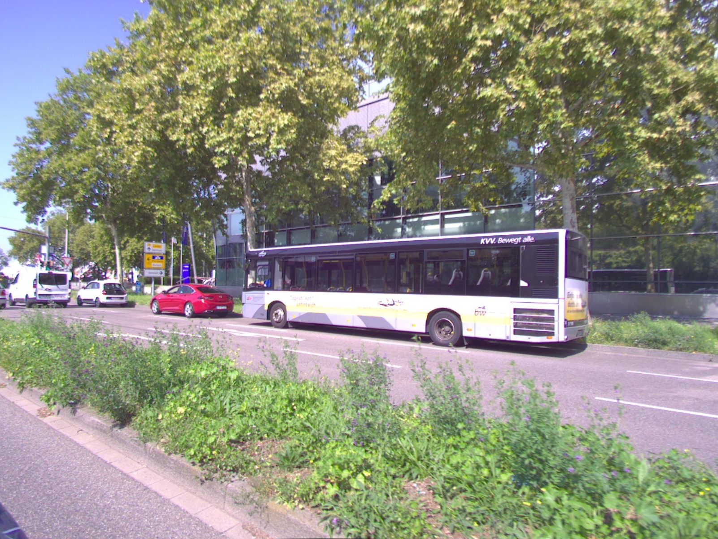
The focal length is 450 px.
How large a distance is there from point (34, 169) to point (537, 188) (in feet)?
108

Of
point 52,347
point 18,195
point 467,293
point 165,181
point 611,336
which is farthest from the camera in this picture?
point 18,195

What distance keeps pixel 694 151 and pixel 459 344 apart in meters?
8.43

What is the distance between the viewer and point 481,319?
10.5 m

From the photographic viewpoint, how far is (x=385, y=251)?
12108mm

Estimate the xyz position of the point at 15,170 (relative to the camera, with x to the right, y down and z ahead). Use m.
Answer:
(-22.45, -6.28, 27.82)

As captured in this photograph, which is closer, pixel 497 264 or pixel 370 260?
pixel 497 264

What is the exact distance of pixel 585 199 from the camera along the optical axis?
27.2 m

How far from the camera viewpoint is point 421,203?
17.4m

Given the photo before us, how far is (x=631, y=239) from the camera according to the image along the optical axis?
20690 mm

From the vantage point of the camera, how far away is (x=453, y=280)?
12.7m

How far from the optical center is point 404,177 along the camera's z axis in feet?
52.9

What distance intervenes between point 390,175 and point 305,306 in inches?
250

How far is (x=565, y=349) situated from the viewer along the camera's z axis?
1118 cm

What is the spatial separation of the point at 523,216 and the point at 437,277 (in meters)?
27.2

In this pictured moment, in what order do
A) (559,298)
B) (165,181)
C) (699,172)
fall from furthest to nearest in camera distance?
(165,181) → (699,172) → (559,298)

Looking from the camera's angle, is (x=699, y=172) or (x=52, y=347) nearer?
(x=52, y=347)

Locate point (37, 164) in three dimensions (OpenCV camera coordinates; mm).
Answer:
(-21655, -6850, 28813)

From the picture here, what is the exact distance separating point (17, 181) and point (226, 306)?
2120cm

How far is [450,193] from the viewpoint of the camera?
18.4 m

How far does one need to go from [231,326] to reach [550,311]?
10179 millimetres

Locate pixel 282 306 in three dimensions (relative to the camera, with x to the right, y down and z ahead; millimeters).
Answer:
(-2550, 1194, 14658)

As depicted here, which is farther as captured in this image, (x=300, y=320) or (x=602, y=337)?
(x=300, y=320)
